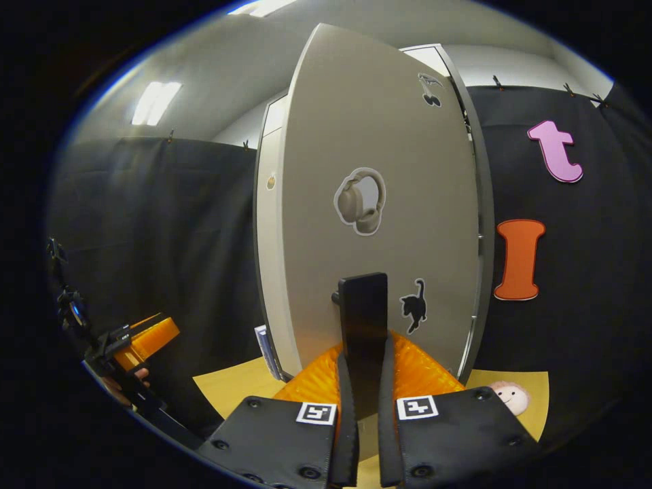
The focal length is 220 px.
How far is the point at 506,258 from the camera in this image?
43.4 centimetres

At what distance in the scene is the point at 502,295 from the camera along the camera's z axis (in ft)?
1.454

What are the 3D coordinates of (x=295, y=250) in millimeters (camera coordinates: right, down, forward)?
(-17, 3, 117)

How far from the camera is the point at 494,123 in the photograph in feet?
1.322

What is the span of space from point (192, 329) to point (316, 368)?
93.0cm

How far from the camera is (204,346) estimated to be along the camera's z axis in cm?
76.1

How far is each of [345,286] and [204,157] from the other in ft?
3.283

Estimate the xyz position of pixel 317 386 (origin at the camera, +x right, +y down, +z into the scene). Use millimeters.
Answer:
(-7, 75, 82)

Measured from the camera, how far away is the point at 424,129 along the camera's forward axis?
14.4cm

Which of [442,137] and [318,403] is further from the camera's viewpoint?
[442,137]

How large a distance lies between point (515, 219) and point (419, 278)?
1.682ft

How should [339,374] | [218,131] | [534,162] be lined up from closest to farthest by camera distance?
1. [339,374]
2. [534,162]
3. [218,131]

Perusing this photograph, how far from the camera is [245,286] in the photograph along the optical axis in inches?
39.43

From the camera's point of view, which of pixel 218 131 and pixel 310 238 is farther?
pixel 218 131

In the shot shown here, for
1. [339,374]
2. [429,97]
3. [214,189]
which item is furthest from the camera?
[214,189]

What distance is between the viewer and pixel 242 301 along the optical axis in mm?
970

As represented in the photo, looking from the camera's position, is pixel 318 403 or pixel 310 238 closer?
pixel 318 403

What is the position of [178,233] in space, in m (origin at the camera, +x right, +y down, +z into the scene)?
(-0.621, -0.056, 0.753)

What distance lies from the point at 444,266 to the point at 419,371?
9.9 centimetres

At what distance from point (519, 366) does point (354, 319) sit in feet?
2.458

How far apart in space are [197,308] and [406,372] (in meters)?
0.959

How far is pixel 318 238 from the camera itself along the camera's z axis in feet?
0.406

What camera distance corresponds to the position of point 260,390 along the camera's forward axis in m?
0.461
